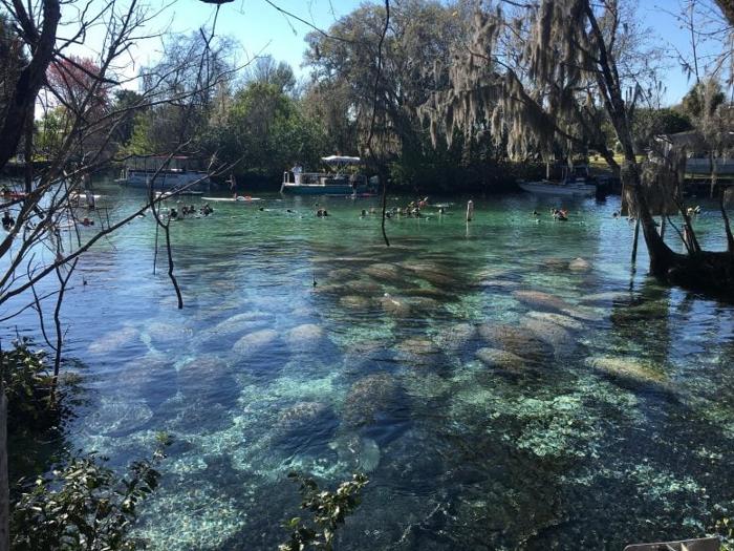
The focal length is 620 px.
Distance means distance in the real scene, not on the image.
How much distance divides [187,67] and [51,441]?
5.22m

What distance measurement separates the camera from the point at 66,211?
177 inches

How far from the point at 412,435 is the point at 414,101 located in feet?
135

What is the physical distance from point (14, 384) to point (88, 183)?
3.24 metres

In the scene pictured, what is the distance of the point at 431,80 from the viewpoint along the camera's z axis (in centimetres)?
4581

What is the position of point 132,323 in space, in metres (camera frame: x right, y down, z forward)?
(-4.59, 0.94, 12.20)

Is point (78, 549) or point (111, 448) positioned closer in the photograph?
point (78, 549)

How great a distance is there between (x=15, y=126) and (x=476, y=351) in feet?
28.3

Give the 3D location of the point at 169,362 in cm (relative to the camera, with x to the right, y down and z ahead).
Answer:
(-313, 138, 988)

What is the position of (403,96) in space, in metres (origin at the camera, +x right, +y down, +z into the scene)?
(2.69, -13.32, 46.25)

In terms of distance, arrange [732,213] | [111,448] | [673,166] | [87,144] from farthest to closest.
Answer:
[732,213] → [673,166] → [111,448] → [87,144]

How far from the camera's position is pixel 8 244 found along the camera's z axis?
117 inches

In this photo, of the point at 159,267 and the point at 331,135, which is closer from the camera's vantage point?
the point at 159,267

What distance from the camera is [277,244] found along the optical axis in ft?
78.1

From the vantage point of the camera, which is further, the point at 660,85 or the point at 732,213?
the point at 732,213

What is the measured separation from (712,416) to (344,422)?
4.60 meters

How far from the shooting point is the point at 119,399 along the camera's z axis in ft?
27.5

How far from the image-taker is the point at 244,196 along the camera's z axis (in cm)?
4478

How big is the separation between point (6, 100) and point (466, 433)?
5.86 meters

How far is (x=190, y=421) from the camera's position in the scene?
7723mm

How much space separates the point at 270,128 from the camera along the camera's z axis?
186ft

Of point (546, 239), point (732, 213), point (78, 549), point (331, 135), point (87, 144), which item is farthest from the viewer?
point (331, 135)

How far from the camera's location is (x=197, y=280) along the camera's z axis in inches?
653
